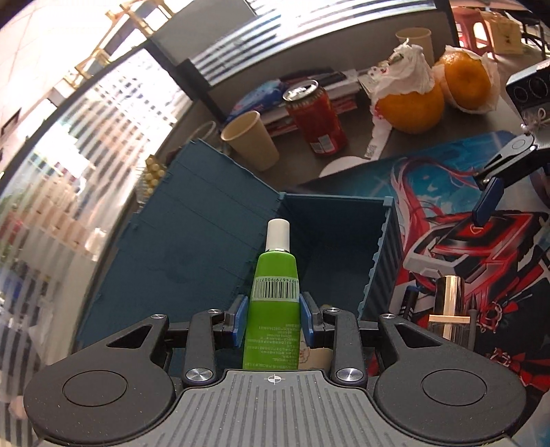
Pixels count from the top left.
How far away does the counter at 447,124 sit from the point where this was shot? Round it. 29 cm.
